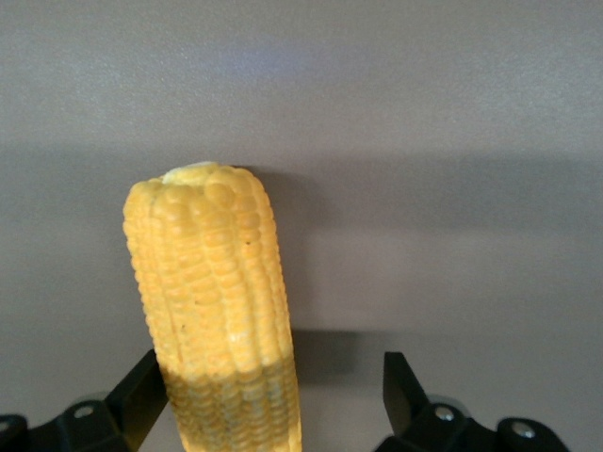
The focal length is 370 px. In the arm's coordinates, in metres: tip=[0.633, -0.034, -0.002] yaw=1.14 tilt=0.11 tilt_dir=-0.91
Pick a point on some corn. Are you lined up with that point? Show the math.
Corn: at (212, 293)
Where the gripper would land: (279, 360)
Gap right in the image ≈ -0.015 m
Gap up in the image ≈ 0.049 m
Image right, in the arm's axes = (cos(yaw), sin(yaw)) = (cos(1.14), sin(1.14)) = (0.418, 0.909)
Image up, in the arm's axes = (-sin(yaw), cos(yaw)) = (-0.909, 0.418)
Move = gap right × image right + gap up × image up = -0.015 × (0.418, 0.909) + 0.049 × (-0.909, 0.418) = (-0.051, 0.007) m
Target = tip + move = (0.633, -0.034) + (-0.051, 0.007) = (0.582, -0.027) m
Distance to move = √((-0.051)² + 0.007²) = 0.051 m
Lined up (within 0.02 m)? 0.051 ≥ 0.02, so no
